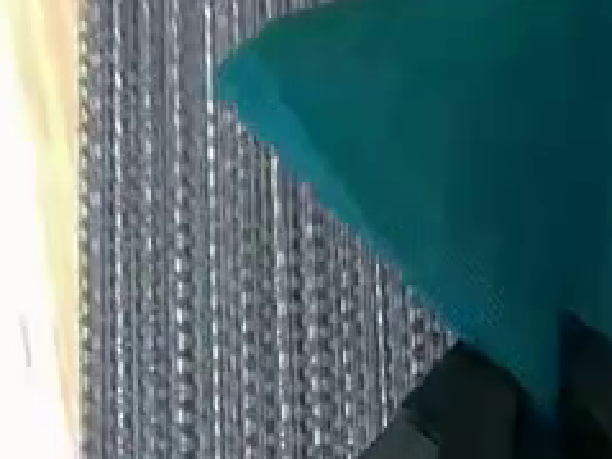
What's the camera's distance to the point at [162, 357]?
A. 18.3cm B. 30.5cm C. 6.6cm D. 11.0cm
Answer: A
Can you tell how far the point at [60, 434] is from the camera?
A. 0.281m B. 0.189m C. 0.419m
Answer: B
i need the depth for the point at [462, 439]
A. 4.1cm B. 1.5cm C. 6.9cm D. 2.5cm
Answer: C
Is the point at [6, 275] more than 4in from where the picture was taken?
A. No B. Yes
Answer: B
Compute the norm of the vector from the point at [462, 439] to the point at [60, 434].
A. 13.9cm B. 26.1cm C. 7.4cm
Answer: A
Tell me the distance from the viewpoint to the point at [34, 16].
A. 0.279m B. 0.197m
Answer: B
